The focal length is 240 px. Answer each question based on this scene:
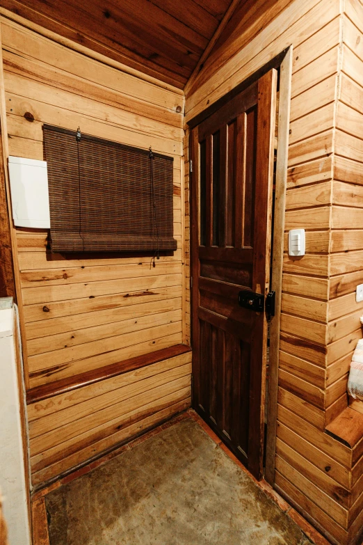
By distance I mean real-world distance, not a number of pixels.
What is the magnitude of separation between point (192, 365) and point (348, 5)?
7.98ft

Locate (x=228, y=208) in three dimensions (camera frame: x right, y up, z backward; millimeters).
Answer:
(330, 450, -1676)

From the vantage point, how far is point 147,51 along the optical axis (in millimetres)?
1741

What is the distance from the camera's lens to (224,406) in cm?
185

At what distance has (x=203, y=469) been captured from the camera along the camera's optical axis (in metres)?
1.66

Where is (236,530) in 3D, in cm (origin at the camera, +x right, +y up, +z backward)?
(30, -141, -130)

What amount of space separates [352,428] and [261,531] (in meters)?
0.76

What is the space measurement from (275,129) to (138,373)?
191 centimetres

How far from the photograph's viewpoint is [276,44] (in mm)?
1290

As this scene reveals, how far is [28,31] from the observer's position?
143cm

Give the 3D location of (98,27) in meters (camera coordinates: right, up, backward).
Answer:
(-0.54, 1.59, -1.55)

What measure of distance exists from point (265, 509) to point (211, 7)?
313cm

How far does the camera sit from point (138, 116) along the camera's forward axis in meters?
1.87

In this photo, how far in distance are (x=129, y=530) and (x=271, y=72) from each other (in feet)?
8.56

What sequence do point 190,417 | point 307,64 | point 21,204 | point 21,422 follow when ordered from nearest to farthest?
1. point 21,422
2. point 307,64
3. point 21,204
4. point 190,417

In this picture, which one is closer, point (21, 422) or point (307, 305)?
point (21, 422)

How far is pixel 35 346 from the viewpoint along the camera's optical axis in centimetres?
159

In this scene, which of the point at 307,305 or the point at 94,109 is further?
the point at 94,109

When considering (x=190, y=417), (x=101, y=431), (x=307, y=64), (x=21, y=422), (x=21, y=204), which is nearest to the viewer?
(x=21, y=422)

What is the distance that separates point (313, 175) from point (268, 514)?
6.20 feet

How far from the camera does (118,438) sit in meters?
1.86

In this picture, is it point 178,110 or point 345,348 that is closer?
point 345,348

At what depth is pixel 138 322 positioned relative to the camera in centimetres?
201
